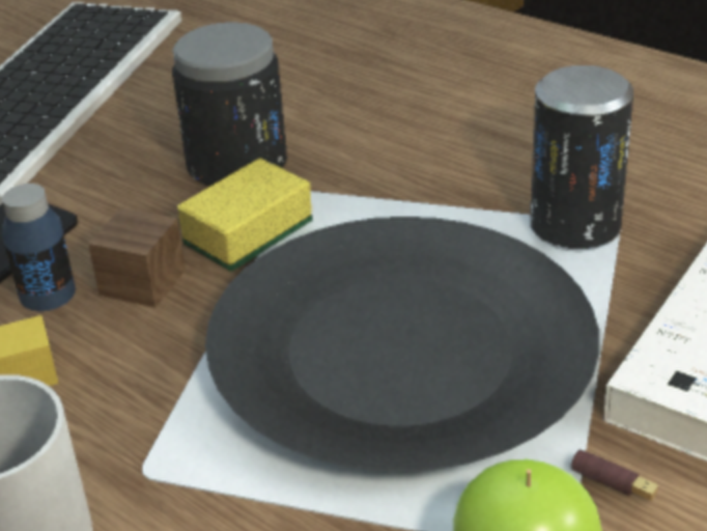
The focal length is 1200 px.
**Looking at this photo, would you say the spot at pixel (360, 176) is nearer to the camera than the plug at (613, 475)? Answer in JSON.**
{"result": false}

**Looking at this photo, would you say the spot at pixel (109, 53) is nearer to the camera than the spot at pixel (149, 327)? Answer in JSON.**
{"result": false}

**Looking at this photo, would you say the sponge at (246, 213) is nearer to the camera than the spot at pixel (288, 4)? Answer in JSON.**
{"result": true}

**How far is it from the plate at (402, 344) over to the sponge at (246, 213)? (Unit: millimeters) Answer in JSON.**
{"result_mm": 163}

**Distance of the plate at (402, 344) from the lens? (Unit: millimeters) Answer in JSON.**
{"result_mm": 810}

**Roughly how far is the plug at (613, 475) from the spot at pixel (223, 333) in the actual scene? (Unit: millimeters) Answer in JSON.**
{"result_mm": 267}

